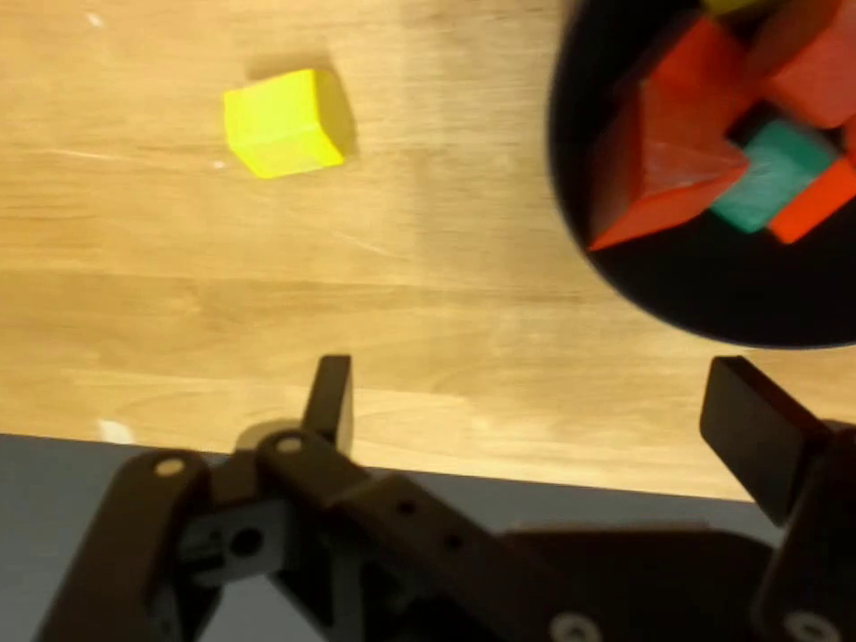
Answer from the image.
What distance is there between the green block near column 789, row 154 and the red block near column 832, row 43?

40 mm

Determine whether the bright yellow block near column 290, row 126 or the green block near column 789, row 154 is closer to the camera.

the green block

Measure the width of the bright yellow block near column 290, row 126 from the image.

52 mm

